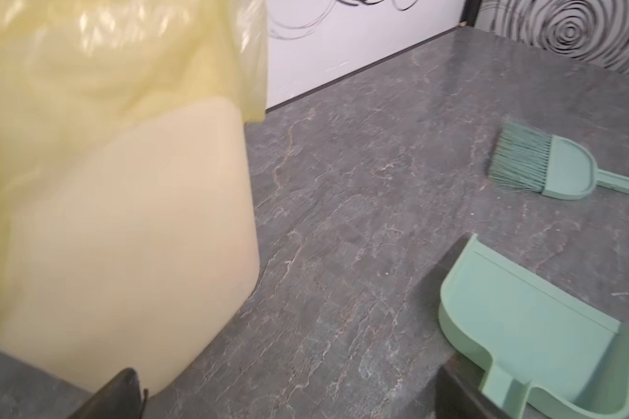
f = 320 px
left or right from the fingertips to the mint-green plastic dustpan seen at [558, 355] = right
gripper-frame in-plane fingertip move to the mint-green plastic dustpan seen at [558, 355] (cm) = 23.6 to the right; 14.7 down
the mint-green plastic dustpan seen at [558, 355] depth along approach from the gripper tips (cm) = 12.5
